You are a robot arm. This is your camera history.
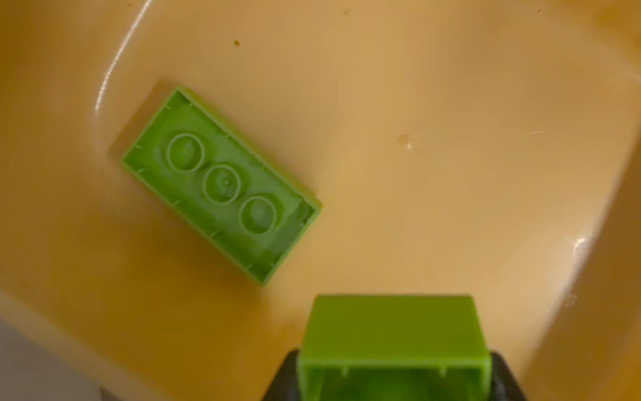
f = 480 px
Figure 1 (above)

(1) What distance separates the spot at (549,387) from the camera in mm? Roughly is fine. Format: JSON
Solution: {"estimate_mm": 177}
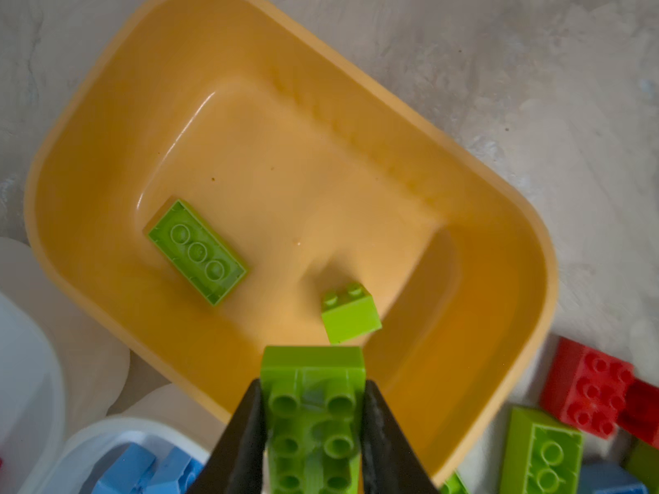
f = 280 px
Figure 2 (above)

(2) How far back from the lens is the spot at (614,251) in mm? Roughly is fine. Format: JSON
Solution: {"estimate_mm": 204}
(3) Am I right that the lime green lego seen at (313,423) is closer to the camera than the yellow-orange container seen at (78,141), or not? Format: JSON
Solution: {"estimate": true}
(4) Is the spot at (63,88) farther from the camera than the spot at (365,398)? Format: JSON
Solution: {"estimate": true}
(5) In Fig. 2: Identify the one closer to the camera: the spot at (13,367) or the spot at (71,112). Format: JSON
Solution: {"estimate": "spot at (71,112)"}
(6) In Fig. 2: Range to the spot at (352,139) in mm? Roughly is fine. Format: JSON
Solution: {"estimate_mm": 182}
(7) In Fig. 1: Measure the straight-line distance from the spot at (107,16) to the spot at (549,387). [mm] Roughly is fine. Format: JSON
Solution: {"estimate_mm": 199}
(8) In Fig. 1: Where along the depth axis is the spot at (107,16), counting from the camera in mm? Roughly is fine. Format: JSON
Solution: {"estimate_mm": 173}
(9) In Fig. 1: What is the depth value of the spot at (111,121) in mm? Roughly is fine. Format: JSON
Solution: {"estimate_mm": 186}
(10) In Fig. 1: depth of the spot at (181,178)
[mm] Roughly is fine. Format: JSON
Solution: {"estimate_mm": 180}
